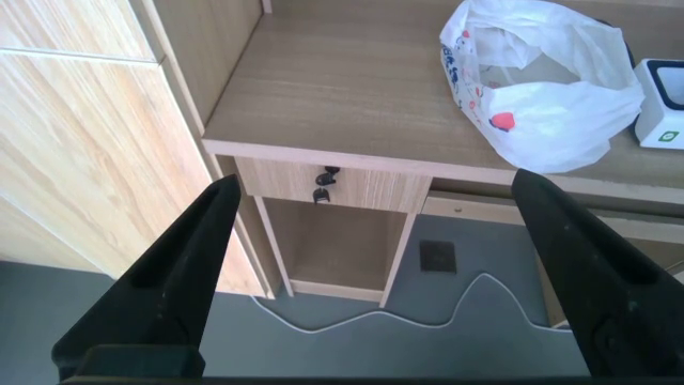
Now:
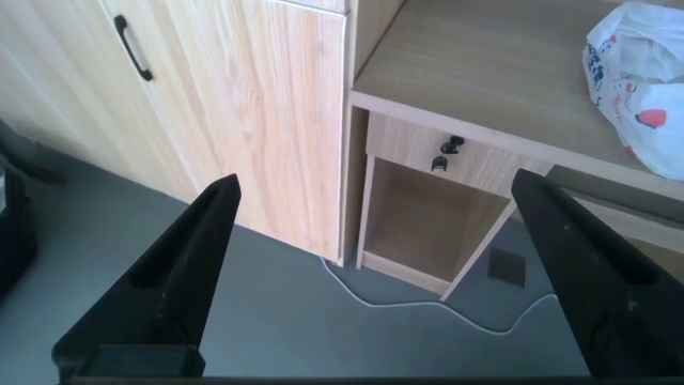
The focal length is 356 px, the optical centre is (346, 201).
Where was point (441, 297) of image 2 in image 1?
[380, 304]
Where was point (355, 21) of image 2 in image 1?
[177, 66]
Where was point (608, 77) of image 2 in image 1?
[462, 79]
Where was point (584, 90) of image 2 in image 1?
[448, 91]
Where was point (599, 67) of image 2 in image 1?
[453, 69]
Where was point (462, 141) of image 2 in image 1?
[337, 170]
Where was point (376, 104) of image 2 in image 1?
[234, 149]
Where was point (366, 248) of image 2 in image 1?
[291, 277]
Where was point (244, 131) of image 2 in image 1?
[108, 194]
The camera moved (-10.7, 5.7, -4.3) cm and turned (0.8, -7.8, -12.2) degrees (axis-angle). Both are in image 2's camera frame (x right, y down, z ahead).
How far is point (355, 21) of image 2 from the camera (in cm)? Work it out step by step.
In image 1: (177, 66)
Lens distortion: small
Corrected for the turn = (177, 66) rotated by (-0.8, 7.8, 12.2) degrees = (263, 52)
Disparity in x = 263 - 355 = -92 px
Pixels from centre = 263 - 346 = -83 px
Depth = (focal length * move right - pixels from centre * move ahead) / disparity = (356 * (-10.7) - (-83) * (-4.3)) / (-92) = (-3809.2 - 356.9) / (-92) = -4166.1 / (-92) = 45.3 cm
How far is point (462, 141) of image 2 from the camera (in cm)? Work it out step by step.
In image 1: (337, 170)
Lens distortion: small
Corrected for the turn = (337, 170) rotated by (-0.8, 7.8, 12.2) degrees = (392, 179)
Disparity in x = 392 - 462 = -70 px
Pixels from centre = 392 - 346 = 46 px
Depth = (focal length * move right - pixels from centre * move ahead) / disparity = (356 * (-10.7) - 46 * (-4.3)) / (-70) = (-3809.2 - (-197.8)) / (-70) = -3611.4 / (-70) = 51.6 cm
